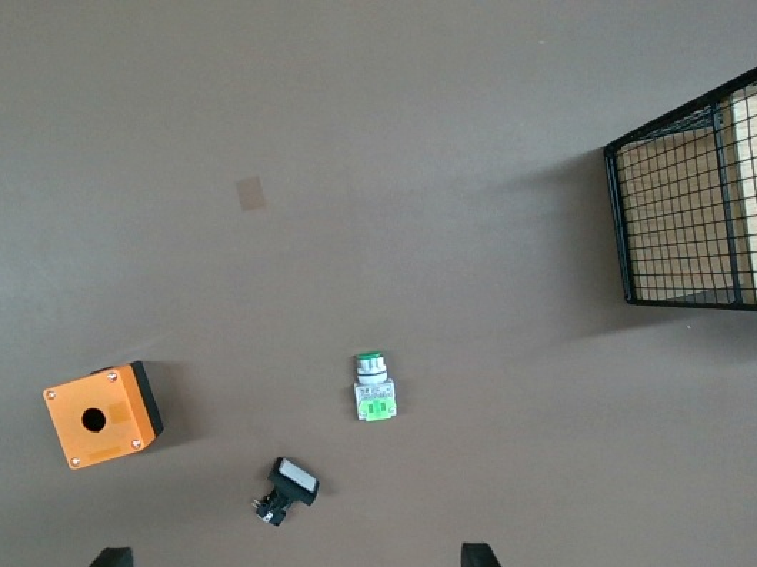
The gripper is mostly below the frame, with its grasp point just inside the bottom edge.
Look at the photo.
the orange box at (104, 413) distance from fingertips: 38.0 cm
